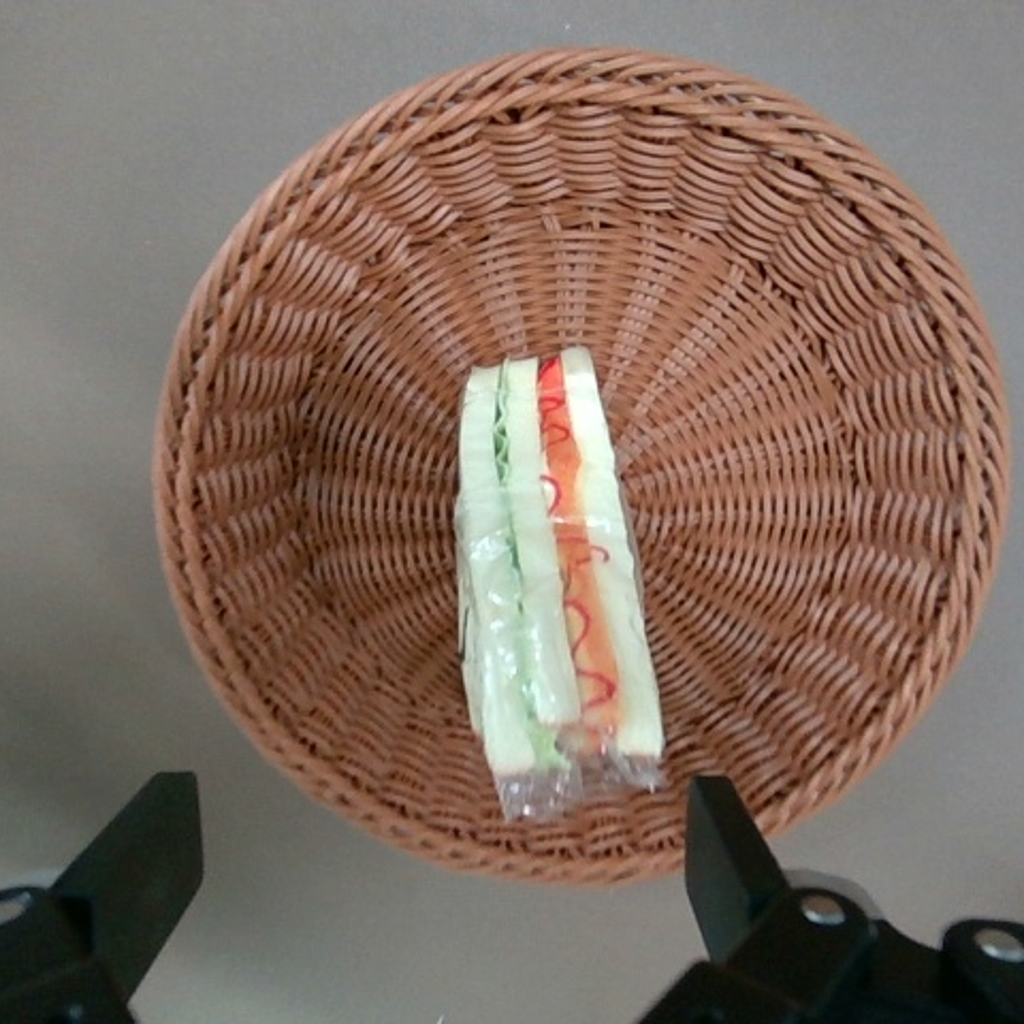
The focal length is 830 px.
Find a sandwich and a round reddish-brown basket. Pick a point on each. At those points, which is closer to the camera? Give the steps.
Sandwich: at (549, 587), depth ≈ 24.1 cm
Round reddish-brown basket: at (295, 536), depth ≈ 33.2 cm
Depths: 24.1 < 33.2
Closer to the camera: sandwich
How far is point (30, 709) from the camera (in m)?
0.375
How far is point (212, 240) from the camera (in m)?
0.319
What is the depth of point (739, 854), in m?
0.118
